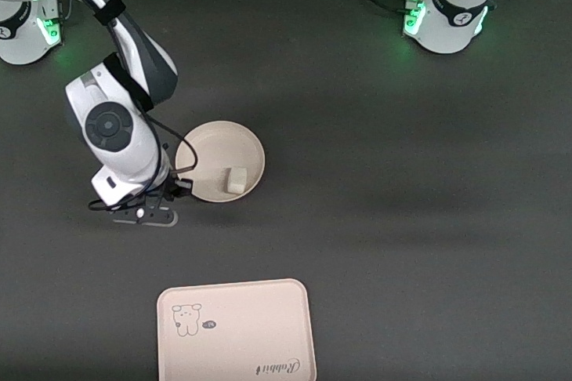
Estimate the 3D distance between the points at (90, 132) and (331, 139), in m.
0.637
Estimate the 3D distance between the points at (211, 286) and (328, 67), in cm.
60.0
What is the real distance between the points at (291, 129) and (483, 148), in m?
0.424
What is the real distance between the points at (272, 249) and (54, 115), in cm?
60.5
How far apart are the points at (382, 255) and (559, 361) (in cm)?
37.5
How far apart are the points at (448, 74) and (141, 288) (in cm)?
86.4
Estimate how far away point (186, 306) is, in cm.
103.9
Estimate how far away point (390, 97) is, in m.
1.189
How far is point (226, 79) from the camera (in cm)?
121.6
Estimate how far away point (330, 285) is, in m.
1.044
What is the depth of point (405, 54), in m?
1.230
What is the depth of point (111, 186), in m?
0.830
